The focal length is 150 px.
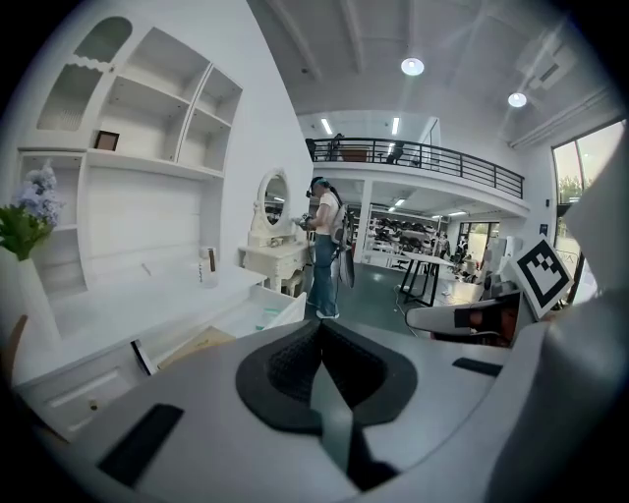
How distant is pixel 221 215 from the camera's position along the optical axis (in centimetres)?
78.3

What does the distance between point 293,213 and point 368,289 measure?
1800mm

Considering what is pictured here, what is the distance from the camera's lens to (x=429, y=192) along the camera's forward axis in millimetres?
3590

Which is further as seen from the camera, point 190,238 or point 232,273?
point 190,238

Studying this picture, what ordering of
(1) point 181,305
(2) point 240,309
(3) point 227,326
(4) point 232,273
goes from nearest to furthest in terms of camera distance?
1. (1) point 181,305
2. (3) point 227,326
3. (2) point 240,309
4. (4) point 232,273

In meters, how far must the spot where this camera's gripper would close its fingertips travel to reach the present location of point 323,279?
1.505

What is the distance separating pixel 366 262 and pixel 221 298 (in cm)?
420.5

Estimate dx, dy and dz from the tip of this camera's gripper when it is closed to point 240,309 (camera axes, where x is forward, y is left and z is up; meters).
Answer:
(0.495, 0.349, -0.219)

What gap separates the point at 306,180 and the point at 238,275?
6.710 feet

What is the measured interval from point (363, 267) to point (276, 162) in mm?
3173

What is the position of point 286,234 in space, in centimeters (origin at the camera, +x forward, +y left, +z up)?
(176.3, 35.3, 18.8)

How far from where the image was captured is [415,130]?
13.474 feet

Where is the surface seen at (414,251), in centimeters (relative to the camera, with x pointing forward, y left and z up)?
(378.9, -279.9, -3.2)

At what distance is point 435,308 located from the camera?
0.421 ft

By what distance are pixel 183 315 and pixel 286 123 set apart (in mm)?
2045

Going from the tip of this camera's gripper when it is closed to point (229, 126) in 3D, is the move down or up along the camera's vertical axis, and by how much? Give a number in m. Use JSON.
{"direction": "up", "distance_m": 0.770}

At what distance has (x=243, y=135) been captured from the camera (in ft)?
3.191

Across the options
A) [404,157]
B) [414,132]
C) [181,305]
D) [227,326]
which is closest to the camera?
[181,305]

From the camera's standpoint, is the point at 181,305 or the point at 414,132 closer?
the point at 181,305

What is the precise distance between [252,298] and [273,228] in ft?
3.435

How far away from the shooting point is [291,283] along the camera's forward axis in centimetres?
151.6

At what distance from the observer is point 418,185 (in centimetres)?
341.7

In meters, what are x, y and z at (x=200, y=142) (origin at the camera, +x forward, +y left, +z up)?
(0.686, 0.742, 0.688)

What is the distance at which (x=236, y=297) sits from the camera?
2.034ft

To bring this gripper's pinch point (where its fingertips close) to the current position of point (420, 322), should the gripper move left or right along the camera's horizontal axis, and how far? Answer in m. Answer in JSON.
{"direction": "right", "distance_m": 0.110}

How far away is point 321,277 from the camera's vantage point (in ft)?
5.222

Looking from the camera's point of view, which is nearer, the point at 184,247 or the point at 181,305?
the point at 181,305
